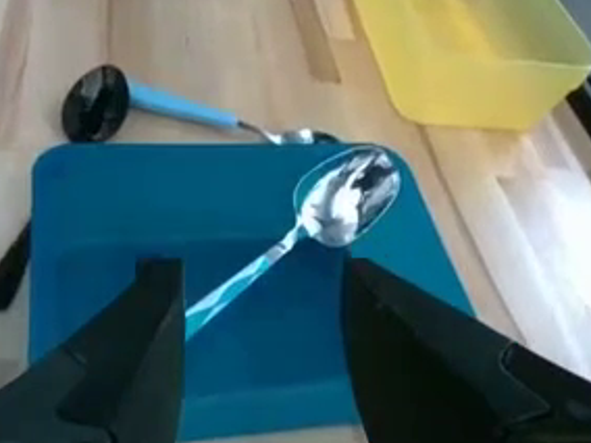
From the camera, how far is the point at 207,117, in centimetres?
41.9 centimetres
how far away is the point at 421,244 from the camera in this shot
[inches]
13.1 inches
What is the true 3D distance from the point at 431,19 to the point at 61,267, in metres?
0.382 metres
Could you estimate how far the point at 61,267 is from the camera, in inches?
13.1 inches
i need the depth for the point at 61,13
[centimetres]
45.5 centimetres
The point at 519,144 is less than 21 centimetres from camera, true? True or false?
false
